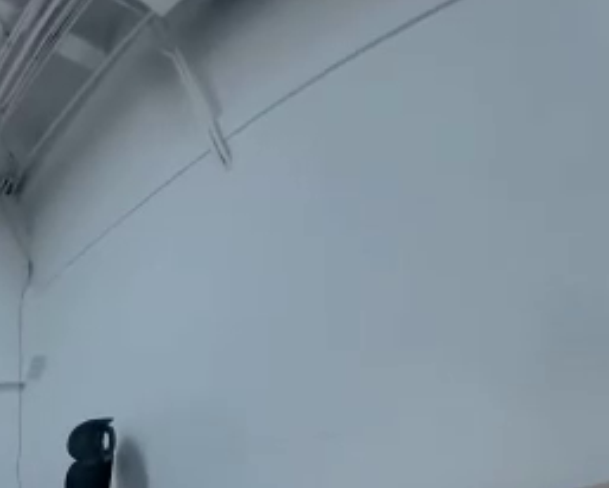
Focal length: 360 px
Operator: Camera-to-point at [408, 112] range?
Robot: 113.2 centimeters.
Operator: Tell which is farther away: the point at [434, 294] or the point at [84, 335].
Robot: The point at [84, 335].
Operator: Quick check: how far is the point at [84, 335] from the point at [458, 484]?
Robot: 170.8 centimeters.
